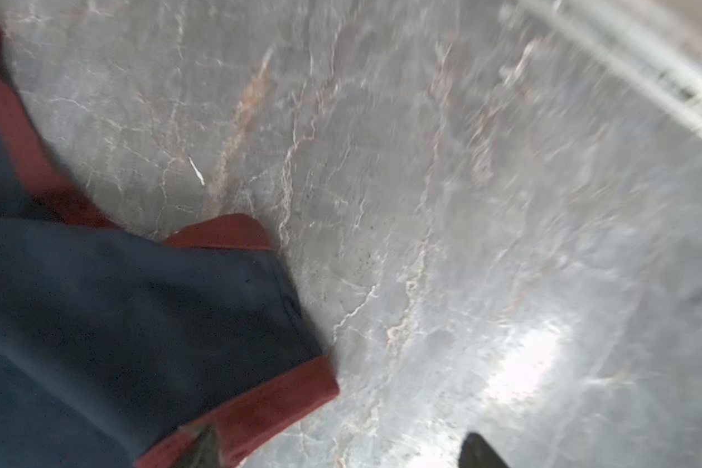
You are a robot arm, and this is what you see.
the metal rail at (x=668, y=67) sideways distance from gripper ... right 0.146 m
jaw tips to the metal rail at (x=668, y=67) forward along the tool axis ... 0.115 m
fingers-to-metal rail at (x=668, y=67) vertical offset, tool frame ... up 0.075 m
